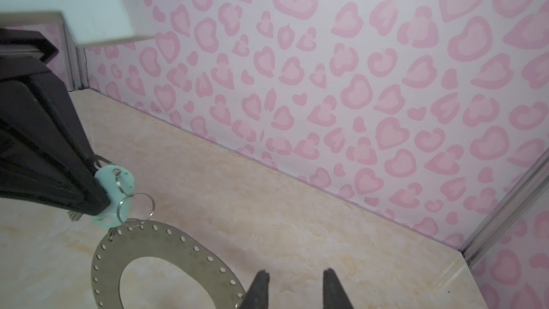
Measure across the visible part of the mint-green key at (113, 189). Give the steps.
Actual span: about 4.4 cm
Edges: (111, 227), (115, 165)
Apparent span = sqrt((115 - 111)^2 + (227 - 165)^2) = 62 px
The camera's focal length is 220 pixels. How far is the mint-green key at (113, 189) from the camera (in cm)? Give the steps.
Distance = focal length * actual span / apparent span = 220 * 4.4 / 62 = 15.6 cm
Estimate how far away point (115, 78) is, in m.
0.662
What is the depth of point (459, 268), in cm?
49.5
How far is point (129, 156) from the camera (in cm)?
47.5
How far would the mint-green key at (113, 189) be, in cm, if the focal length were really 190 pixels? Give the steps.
Distance = focal length * actual span / apparent span = 190 * 4.4 / 62 = 13.5 cm
